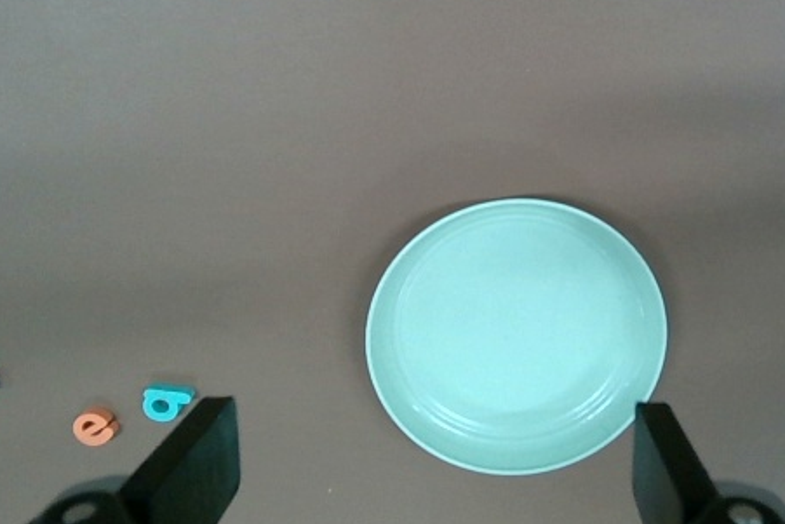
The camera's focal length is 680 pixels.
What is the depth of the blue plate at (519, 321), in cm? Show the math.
Real size ≈ 19.8 cm
Edge pixels: (413, 439), (618, 233)
Size in pixels = √((618 − 413)² + (439 − 233)²) = 291 px
Distance from the camera = focal length × real size ÷ size in pixels = 680 × 19.8 ÷ 291 = 46.3 cm
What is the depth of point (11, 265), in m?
0.44
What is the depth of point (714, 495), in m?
0.11
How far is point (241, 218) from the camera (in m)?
0.44
